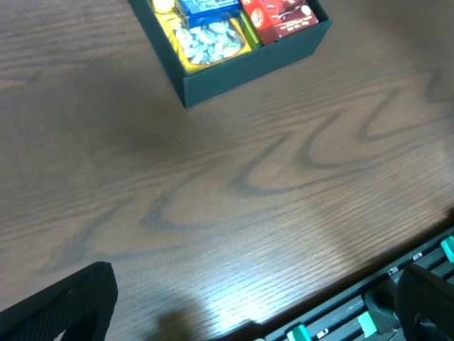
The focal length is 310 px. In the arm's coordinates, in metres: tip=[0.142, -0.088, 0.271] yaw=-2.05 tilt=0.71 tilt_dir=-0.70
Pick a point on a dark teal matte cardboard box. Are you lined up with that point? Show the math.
Dark teal matte cardboard box: at (200, 85)
Where the gripper would land, going straight down: (207, 253)
Error right in the picture ≈ -0.018 m
Error up in the picture ≈ 0.191 m
Picture right, in the arm's axes = (cos(yaw), sin(yaw)) = (cos(-2.05), sin(-2.05)) = (-0.461, -0.887)
Picture up, in the arm's axes = (-sin(yaw), cos(yaw)) = (0.887, -0.461)
Move = error right · picture right + error up · picture up = -0.018 · (-0.461, -0.887) + 0.191 · (0.887, -0.461) = (0.178, -0.072) m
Goal = tip + move = (0.142, -0.088) + (0.178, -0.072) = (0.320, -0.160) m
Distance to move = √(0.178² + (-0.072)²) = 0.192 m
Lined up (within 0.02 m)? 0.192 ≥ 0.02, so no
